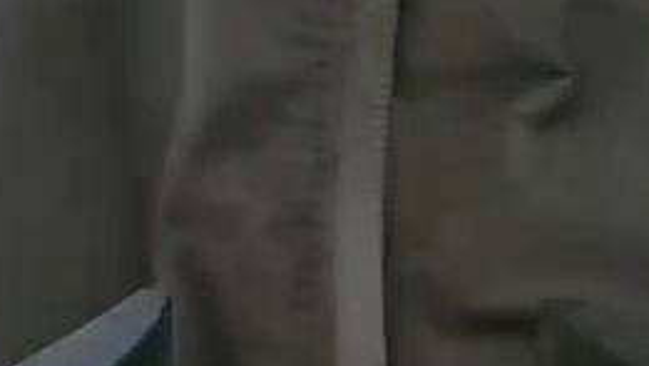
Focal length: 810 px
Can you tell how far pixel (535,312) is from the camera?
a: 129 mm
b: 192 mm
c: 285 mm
a
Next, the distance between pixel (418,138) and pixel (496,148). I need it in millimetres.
14 mm
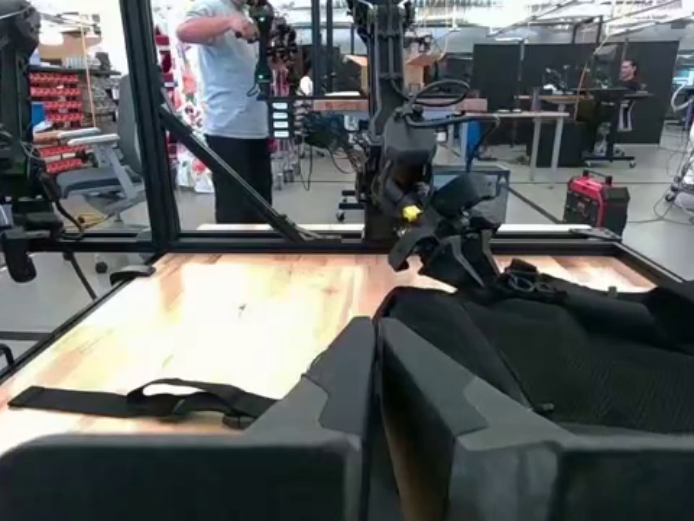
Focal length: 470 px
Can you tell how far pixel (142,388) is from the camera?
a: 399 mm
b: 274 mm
a
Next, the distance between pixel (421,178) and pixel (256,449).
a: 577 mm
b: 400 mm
a
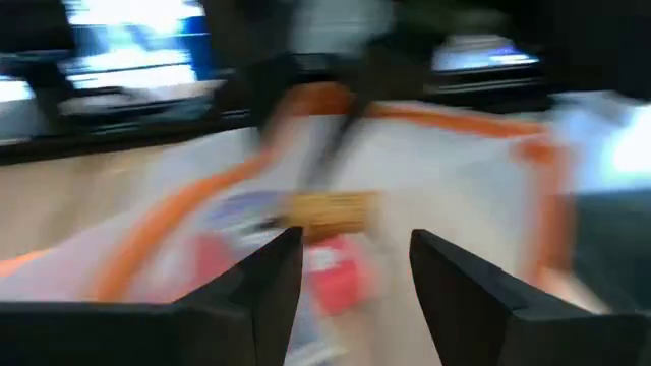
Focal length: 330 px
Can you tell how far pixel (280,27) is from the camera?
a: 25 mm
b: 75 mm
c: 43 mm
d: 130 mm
d
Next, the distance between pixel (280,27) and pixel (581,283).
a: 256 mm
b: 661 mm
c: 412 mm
a
